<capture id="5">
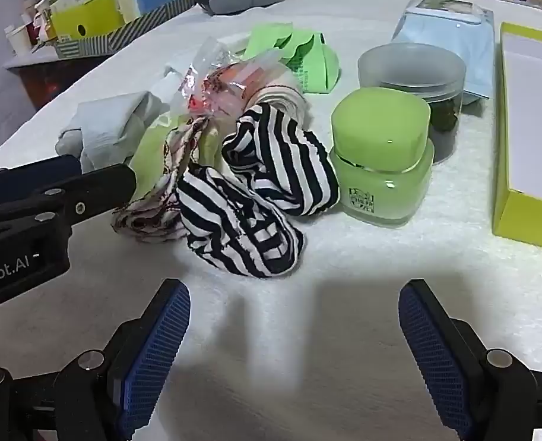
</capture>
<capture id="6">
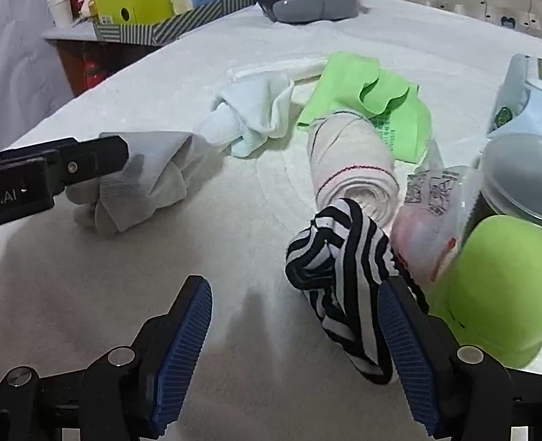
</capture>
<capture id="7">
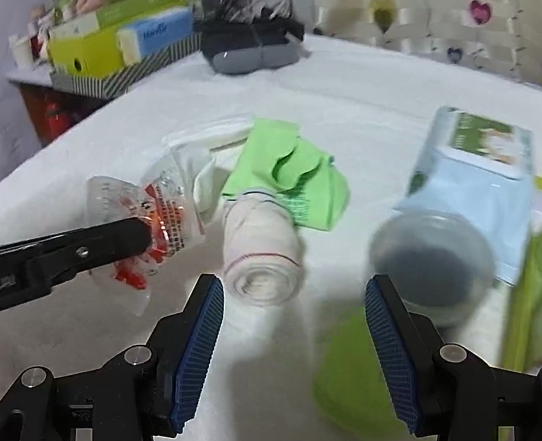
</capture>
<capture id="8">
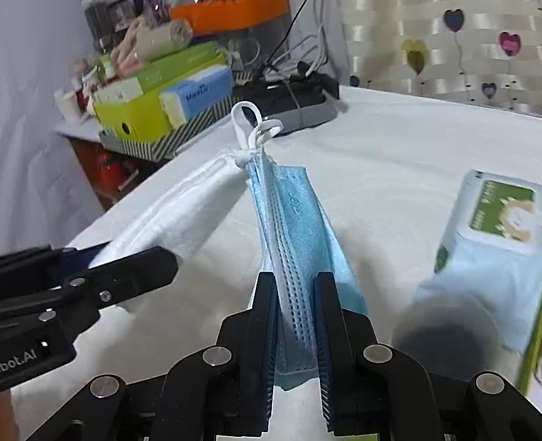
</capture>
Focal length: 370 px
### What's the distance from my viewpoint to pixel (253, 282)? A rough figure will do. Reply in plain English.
Roughly 34 cm from the viewpoint.

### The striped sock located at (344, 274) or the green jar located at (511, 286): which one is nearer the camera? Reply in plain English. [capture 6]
The green jar is nearer.

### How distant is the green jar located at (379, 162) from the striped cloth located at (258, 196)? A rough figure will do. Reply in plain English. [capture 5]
~7 cm

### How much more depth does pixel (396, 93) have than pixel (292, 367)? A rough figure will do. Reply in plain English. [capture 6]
Pixel (396, 93) is farther by 7 cm.

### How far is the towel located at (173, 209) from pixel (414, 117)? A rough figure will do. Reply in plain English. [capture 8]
Best guess: 46 cm.

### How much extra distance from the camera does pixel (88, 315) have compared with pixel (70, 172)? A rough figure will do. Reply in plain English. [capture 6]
The gap is 3 cm.

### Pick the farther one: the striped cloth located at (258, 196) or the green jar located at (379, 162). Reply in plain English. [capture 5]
The striped cloth sits farther back.

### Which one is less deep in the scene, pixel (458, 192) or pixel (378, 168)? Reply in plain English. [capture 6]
That would be pixel (458, 192).

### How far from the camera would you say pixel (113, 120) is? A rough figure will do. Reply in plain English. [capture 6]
Approximately 33 cm.

